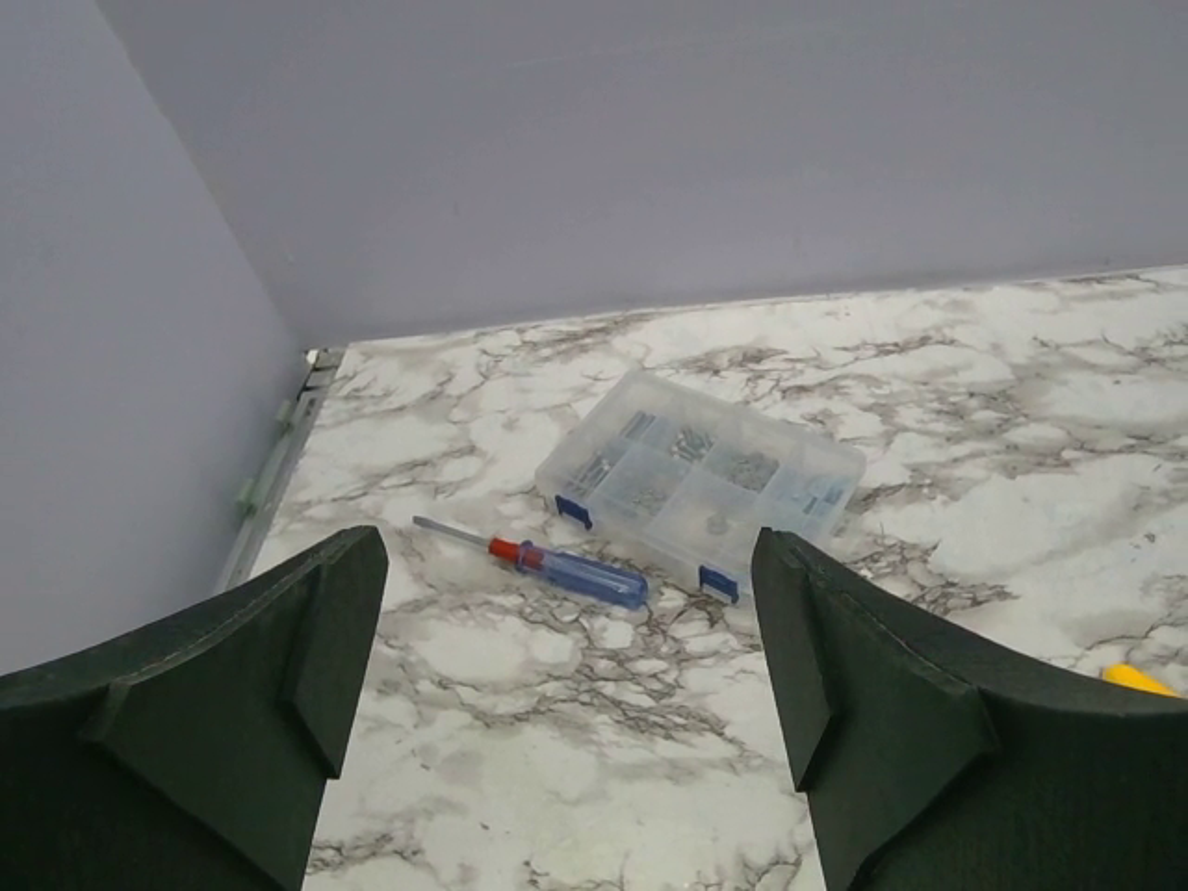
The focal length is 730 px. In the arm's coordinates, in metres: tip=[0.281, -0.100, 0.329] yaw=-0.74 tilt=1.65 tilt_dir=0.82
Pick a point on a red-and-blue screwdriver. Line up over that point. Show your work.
Red-and-blue screwdriver: at (557, 565)
Going straight down, the gripper lands: below the image
Error right in the image ≈ -0.059 m
Error up in the image ≈ 0.210 m
Image right, in the arm's axes = (cos(yaw), sin(yaw)) = (cos(-0.74), sin(-0.74)) = (0.738, -0.674)
Image up, in the arm's axes = (-sin(yaw), cos(yaw)) = (0.674, 0.738)
Move = error right × image right + error up × image up = -0.059 × (0.738, -0.674) + 0.210 × (0.674, 0.738) = (0.098, 0.195) m
Goal = tip + move = (0.281, -0.100) + (0.098, 0.195) = (0.379, 0.095) m
Distance to move = √(0.098² + 0.195²) = 0.218 m
Lined up to begin with (within 0.02 m)? 0.218 ≥ 0.02, so no
